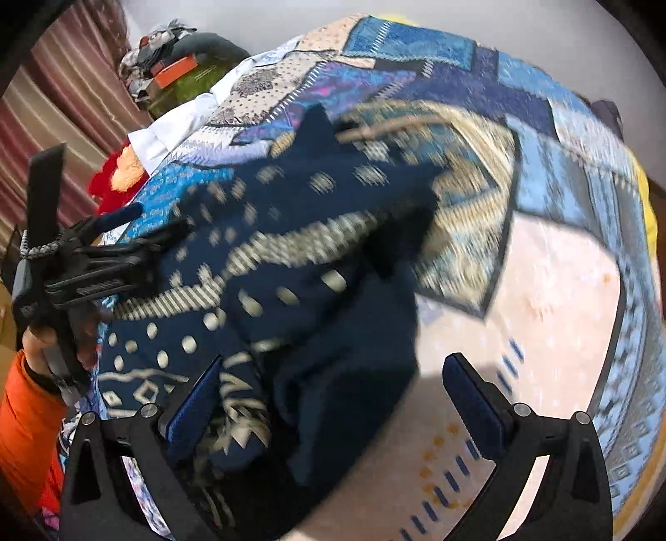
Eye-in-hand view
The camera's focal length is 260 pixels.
1. Give me the range from the camera to the point at [136, 182].
41.2 cm
2. Give me the range from the camera to the point at [551, 255].
11.7 cm
3. Give me the range from the camera to the point at [384, 140].
18.2 cm
4. Give me the range from the camera to the point at [418, 319].
13.6 cm
5. Give me the range from the camera to the point at [361, 357].
11.7 cm
6. Give me the range from the camera to the point at [208, 409].
8.1 cm
7. is the point at [170, 93] closer than 60 cm to the camera
no
8. In the actual world, the point at [361, 357] is how far from the point at [418, 319]?
4.2 cm
